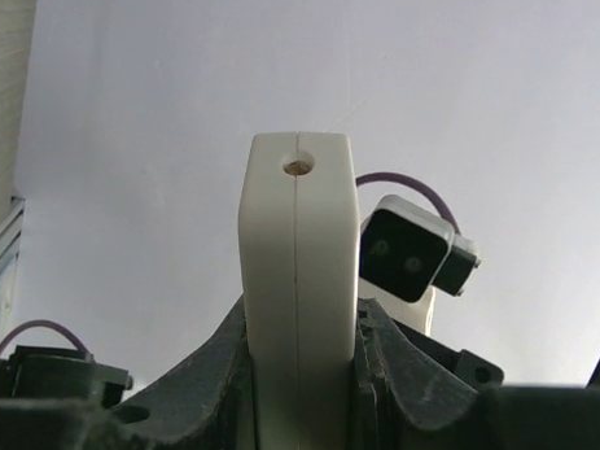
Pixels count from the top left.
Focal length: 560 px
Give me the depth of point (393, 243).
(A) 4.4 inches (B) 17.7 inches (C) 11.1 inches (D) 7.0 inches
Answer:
(C) 11.1 inches
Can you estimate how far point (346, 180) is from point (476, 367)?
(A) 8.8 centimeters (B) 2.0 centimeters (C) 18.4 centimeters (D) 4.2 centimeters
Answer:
(C) 18.4 centimeters
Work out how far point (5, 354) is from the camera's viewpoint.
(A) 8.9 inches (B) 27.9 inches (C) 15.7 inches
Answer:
(B) 27.9 inches
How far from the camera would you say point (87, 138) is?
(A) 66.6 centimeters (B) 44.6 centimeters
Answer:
(A) 66.6 centimeters
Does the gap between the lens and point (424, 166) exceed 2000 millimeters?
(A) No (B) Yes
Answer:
(A) No
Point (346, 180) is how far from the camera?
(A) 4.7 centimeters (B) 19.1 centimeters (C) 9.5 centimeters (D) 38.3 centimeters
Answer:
(C) 9.5 centimeters
